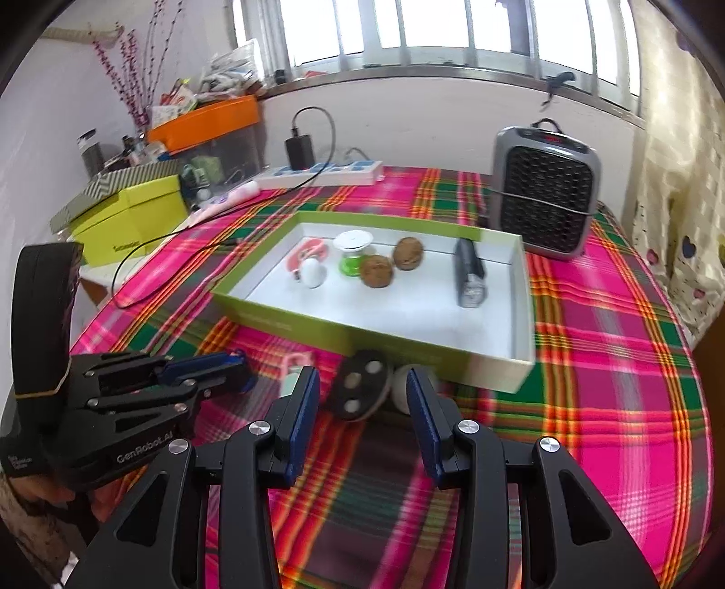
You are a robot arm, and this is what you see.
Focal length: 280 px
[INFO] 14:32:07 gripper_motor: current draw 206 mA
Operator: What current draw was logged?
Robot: 206 mA.
Operator: In this photo, does the box wall at (316, 332) lie less than 9.5 centimeters from the point the shot was taken from?
Robot: Nope
Operator: Let me know the depth of the spot at pixel (495, 107). In centimeters, please.
Robot: 40.9 centimeters
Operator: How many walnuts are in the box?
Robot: Two.
Operator: How far into the scene is the spot at pixel (248, 292), counting from the camera? In centimeters, please.
Robot: 25.4 centimeters
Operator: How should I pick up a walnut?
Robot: Grip it gently around its sides.
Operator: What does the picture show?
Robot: A table with a bright plaid cloth holds an open green-and-white box of small objects, with a black gripper in front and a small heater-like device behind.
